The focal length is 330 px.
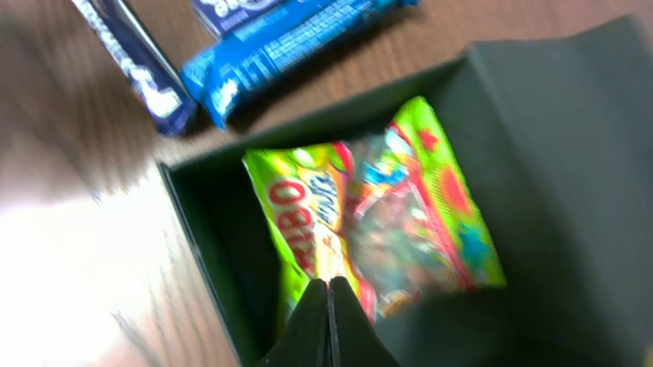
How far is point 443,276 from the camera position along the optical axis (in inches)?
8.97

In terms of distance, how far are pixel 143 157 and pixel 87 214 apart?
0.05 m

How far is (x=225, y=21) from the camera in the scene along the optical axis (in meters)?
0.23

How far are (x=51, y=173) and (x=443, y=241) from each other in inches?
10.83

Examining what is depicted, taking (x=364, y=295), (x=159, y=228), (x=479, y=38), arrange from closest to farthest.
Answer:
(x=364, y=295) < (x=159, y=228) < (x=479, y=38)

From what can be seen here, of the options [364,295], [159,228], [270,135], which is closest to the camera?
[270,135]

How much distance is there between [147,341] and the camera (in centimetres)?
21.7

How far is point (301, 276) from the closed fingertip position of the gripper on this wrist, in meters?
0.11

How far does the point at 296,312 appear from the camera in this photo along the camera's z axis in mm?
72

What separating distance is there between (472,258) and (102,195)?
0.862ft

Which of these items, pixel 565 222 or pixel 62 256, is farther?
pixel 62 256

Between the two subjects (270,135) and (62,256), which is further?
(62,256)

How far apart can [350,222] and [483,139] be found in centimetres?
9.9

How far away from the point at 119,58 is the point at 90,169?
79 millimetres

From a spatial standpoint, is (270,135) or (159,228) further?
(159,228)

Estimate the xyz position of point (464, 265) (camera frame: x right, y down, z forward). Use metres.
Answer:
(0.099, 0.059, 0.232)

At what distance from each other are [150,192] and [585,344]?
0.963ft

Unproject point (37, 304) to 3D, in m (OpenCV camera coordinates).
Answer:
(-0.186, 0.079, 0.213)

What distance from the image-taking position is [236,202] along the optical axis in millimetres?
237

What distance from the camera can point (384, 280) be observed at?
0.22 m

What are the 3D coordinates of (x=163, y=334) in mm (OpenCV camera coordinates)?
(-107, 102, 219)

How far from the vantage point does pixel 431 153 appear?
0.747ft

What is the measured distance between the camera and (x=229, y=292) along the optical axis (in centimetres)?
18.8

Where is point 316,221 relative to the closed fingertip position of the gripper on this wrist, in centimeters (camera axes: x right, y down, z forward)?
(-0.4, -1.1, 10.8)

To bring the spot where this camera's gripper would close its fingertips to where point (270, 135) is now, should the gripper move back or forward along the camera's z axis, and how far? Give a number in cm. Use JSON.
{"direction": "forward", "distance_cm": 8.3}

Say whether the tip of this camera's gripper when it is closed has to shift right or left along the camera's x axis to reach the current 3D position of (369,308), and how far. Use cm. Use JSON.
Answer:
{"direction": "right", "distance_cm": 3.0}

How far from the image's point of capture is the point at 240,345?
0.16 metres
